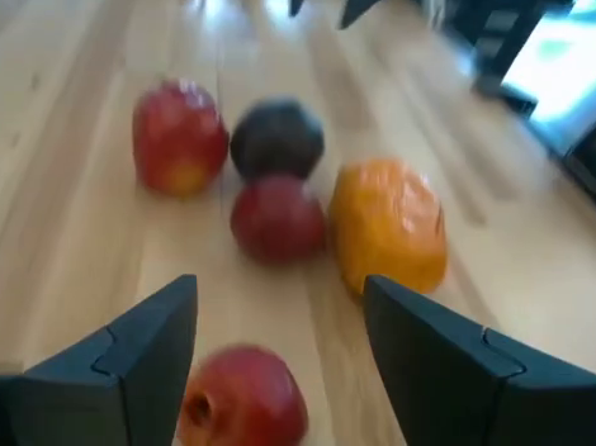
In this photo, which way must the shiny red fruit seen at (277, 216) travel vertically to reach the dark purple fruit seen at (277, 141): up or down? up
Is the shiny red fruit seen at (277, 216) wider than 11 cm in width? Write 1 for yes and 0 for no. 0
